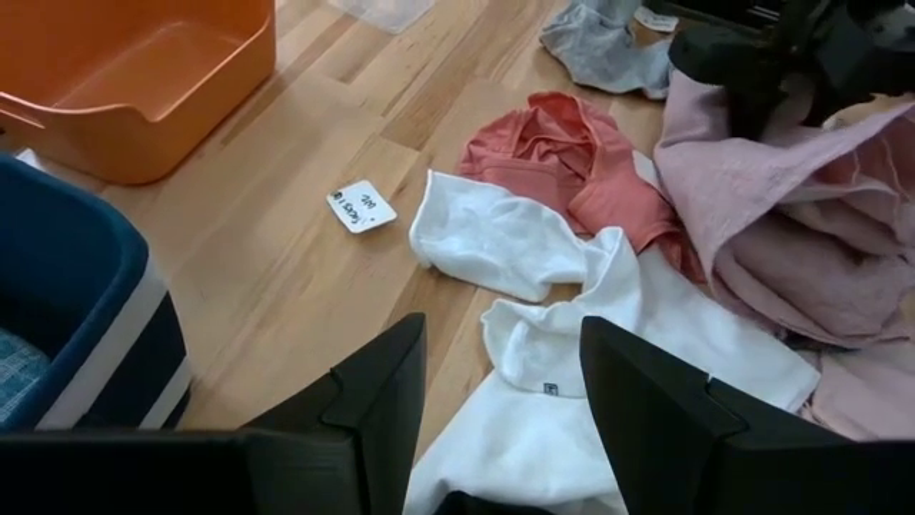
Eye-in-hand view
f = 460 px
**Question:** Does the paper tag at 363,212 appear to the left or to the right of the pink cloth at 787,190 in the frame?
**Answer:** left

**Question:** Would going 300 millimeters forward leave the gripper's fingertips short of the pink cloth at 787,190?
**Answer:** no

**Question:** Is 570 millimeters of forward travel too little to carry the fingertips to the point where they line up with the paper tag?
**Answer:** no

